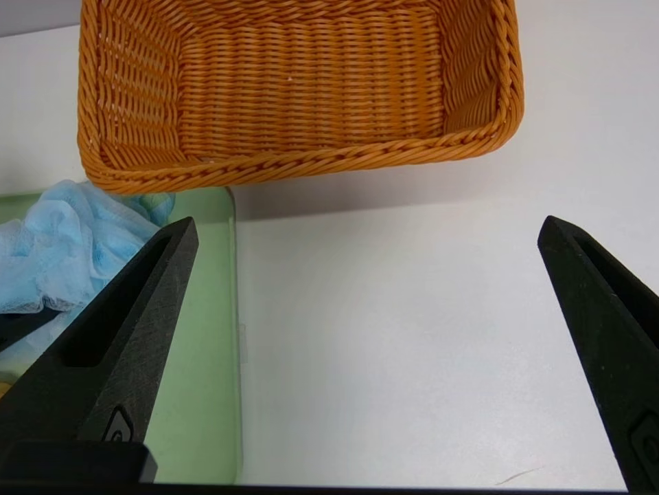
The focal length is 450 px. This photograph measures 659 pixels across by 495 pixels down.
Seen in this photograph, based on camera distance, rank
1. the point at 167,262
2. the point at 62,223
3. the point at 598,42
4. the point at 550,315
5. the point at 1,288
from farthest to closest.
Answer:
the point at 598,42 > the point at 550,315 > the point at 62,223 > the point at 1,288 > the point at 167,262

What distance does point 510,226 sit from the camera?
34.6cm

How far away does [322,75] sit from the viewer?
1.235 ft

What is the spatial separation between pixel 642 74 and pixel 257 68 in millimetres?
312

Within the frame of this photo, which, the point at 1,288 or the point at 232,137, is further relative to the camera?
the point at 232,137

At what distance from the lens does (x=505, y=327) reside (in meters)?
0.33

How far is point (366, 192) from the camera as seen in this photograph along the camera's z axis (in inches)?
14.44

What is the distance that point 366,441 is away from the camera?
0.34 metres

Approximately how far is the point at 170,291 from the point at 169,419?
11.94 inches

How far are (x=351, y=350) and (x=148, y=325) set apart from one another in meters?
0.27

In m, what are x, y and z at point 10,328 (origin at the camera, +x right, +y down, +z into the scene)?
(-0.204, 0.052, 0.282)

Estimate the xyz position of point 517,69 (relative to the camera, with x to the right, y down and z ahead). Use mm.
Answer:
(114, -107, 269)

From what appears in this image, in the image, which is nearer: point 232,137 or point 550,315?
point 550,315

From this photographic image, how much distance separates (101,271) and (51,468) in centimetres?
28.9

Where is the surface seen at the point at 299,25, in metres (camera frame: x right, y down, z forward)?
(-0.026, -0.193, 0.386)

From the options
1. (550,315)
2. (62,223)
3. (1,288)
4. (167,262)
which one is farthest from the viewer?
(550,315)

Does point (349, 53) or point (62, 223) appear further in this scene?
point (349, 53)

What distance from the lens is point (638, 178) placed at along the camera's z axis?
0.34 metres

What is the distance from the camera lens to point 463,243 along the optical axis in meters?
0.35

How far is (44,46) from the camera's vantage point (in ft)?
1.43

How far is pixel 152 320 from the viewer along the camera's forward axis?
9.0cm

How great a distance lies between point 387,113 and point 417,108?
0.078 ft

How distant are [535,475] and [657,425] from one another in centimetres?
29.9
